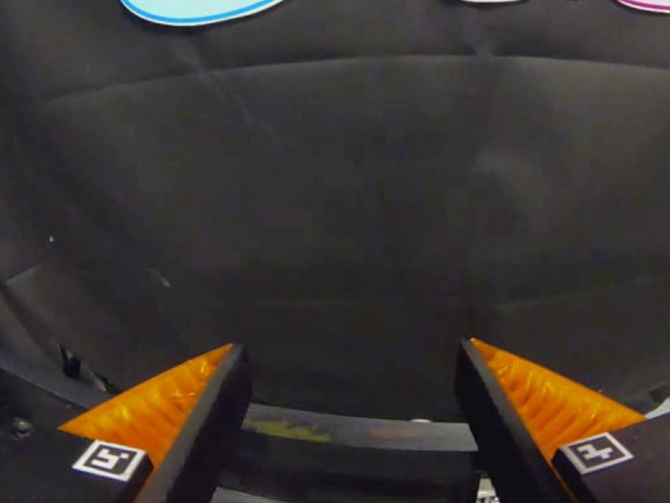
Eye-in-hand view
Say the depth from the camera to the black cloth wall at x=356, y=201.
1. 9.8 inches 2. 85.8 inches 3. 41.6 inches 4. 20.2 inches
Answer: 4
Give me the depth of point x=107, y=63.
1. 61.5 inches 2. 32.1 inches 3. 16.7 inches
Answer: 3
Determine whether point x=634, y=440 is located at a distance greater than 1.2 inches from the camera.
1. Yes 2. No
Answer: 1
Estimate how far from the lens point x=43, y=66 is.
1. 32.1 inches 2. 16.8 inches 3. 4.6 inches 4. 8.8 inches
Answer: 2
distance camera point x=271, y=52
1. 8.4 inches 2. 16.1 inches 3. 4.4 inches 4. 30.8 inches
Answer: 2
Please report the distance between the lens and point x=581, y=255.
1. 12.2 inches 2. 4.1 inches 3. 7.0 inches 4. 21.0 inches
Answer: 4
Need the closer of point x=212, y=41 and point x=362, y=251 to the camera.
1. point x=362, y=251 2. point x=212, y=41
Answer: 2
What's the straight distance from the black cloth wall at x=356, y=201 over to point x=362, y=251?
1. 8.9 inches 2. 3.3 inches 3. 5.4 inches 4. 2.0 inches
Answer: 2
